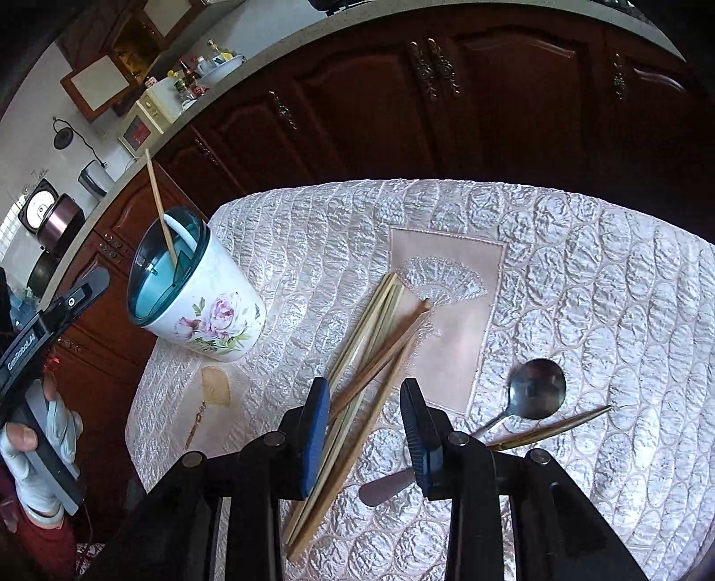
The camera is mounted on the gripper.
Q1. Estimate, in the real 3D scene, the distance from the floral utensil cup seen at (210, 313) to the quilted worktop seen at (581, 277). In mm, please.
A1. 303

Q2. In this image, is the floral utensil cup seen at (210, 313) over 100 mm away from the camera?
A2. Yes.

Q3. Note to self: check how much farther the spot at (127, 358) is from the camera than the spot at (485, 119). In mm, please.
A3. 441

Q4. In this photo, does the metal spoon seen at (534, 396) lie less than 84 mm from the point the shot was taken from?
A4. No.

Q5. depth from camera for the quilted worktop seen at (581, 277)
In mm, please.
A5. 153

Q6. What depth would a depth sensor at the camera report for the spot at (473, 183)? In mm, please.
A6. 201

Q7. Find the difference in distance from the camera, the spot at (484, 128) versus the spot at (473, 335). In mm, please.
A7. 291

